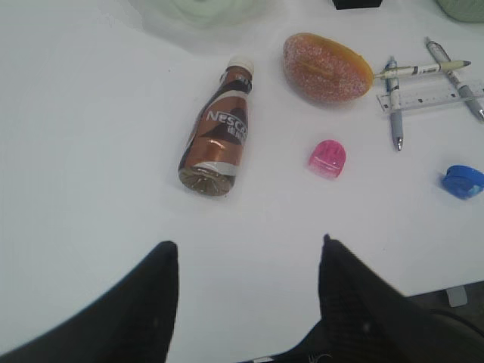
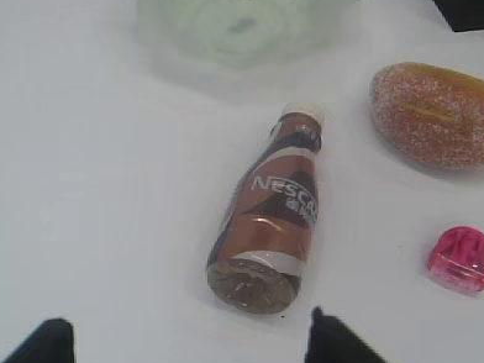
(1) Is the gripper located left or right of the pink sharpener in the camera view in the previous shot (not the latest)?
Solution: left
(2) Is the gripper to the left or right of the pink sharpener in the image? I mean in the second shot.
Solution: left
